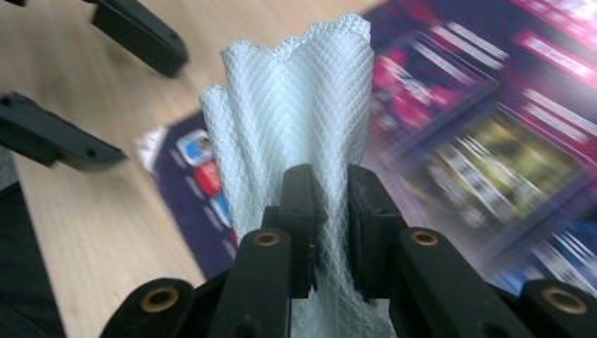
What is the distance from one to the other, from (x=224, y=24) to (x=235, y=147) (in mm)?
101

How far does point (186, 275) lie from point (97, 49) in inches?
5.24

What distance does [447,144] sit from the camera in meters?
0.12

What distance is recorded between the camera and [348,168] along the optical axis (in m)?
0.09

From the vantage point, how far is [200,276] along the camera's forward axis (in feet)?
0.39

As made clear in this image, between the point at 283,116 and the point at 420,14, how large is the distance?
96 mm

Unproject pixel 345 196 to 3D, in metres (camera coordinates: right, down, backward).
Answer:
(0.013, 0.008, -0.085)

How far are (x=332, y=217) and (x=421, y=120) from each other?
0.224 ft

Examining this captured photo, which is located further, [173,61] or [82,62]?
[82,62]

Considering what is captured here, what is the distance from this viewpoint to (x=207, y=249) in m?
0.11

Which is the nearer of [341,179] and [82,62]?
[341,179]

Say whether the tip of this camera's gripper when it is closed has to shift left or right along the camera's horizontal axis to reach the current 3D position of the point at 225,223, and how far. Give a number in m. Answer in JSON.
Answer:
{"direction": "left", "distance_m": 0.036}

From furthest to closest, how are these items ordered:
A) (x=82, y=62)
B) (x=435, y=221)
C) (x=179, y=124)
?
(x=82, y=62) → (x=179, y=124) → (x=435, y=221)

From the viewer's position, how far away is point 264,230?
0.07 m

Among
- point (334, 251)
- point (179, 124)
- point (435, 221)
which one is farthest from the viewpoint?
point (179, 124)

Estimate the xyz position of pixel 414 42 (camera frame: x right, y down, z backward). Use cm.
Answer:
(5.4, -5.8, -14.0)

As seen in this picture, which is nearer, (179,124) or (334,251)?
(334,251)

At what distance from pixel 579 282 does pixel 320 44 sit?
0.12m

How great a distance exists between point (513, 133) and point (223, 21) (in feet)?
0.49

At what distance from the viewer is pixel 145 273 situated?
0.395 feet

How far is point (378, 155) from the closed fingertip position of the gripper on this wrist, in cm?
2.7

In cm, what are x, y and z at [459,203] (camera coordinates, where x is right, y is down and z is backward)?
(5.9, 1.3, -11.2)

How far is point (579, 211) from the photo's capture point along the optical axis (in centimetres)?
10.8

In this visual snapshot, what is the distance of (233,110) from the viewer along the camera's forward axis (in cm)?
9.9

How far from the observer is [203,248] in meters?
0.11

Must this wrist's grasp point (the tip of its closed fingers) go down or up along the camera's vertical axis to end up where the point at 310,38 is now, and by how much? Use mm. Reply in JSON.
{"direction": "up", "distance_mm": 51}

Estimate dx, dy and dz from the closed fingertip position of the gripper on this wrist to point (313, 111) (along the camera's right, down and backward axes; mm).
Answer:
(-4, -24, 19)
